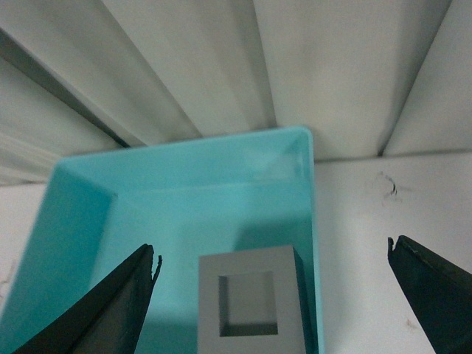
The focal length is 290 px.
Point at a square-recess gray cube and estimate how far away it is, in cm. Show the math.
Position in the image: (249, 310)
Edge pixels: (199, 299), (299, 299)
Size in the image = 299 - 199 = 100 px
Actual size ≈ 9.0 cm
Depth = focal length * actual size / size in the image = 290 * 9.0 / 100 = 26.1 cm
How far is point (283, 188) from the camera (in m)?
0.370
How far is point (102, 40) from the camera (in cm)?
21.0
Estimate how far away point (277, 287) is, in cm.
24.8
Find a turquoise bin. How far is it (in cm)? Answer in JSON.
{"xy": [194, 198], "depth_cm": 40.7}
